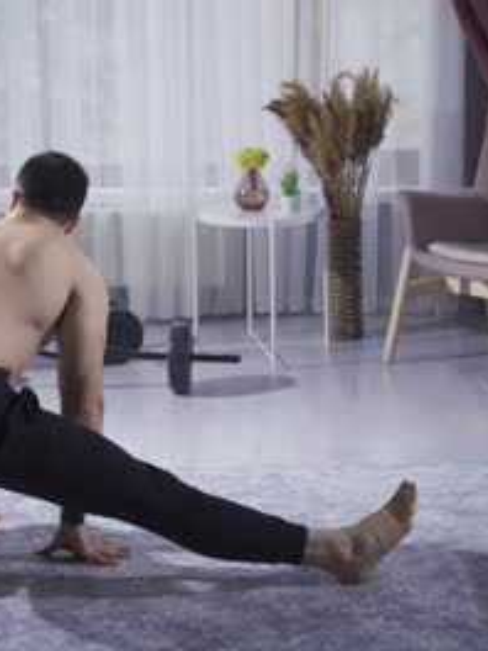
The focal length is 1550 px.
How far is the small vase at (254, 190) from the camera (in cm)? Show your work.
Opposite edges: (252, 169), (252, 211)
Real size: about 14.1 cm
Apparent size = 211 - 169 = 42 px
Distance from the camera = focal length * real size / apparent size = 1550 * 14.1 / 42 = 520.4 cm
